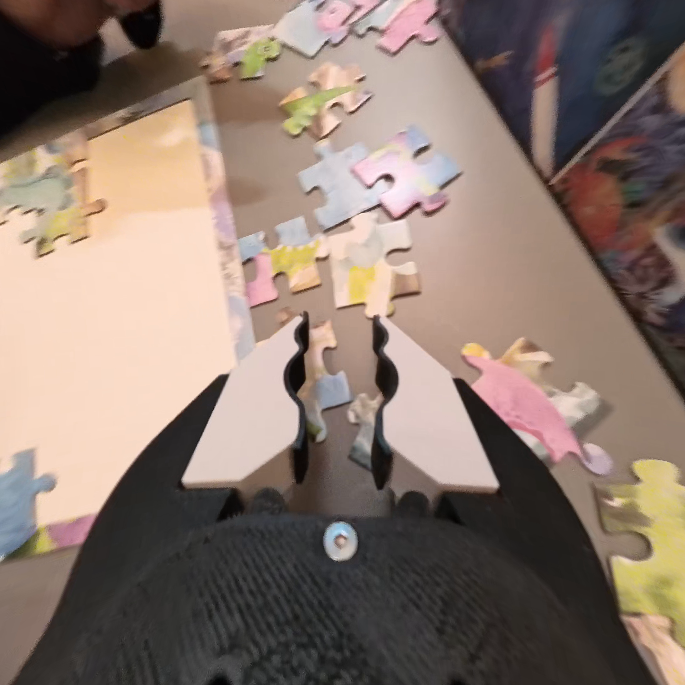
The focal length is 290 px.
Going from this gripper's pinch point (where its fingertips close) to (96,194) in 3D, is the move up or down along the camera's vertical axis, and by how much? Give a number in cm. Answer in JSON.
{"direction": "up", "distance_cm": 9.5}

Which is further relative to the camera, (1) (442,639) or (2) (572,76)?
(2) (572,76)

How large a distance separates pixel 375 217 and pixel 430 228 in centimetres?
3.2

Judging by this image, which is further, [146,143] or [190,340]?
[146,143]

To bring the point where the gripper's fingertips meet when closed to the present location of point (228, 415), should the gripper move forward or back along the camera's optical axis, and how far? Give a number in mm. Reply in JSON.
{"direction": "back", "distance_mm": 74}

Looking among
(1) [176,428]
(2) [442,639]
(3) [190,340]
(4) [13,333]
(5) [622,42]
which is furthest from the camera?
(4) [13,333]

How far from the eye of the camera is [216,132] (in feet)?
0.67

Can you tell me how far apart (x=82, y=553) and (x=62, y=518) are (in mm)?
174

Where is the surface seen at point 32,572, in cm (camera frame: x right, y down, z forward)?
(-17.6, 13.1, 16.3)

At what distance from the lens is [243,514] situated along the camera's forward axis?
6.4 cm

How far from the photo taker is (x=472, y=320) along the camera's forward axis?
0.15 metres

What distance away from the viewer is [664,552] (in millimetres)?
114

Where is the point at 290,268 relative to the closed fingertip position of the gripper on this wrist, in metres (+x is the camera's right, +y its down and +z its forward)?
(-0.031, -0.030, 0.019)

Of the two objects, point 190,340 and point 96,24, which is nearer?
point 190,340

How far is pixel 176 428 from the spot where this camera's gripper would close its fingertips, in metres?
0.10

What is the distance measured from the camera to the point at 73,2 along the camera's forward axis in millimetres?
194

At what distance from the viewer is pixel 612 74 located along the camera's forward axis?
4.55 inches

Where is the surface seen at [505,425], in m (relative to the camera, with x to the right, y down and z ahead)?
(0.043, 0.022, 0.076)

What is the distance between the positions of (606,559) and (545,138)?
195 millimetres

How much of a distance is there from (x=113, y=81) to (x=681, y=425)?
16.94 inches

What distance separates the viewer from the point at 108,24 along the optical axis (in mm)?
254

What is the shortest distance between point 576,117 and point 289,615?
8.00 inches

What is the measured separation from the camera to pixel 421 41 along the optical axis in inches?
7.44

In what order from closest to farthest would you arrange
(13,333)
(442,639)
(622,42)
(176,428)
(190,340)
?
1. (442,639)
2. (176,428)
3. (622,42)
4. (190,340)
5. (13,333)

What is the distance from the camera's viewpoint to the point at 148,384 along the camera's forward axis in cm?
17.3

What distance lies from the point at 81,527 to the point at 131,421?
62mm

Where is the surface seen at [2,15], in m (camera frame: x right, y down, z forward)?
(-0.224, -0.215, 0.189)
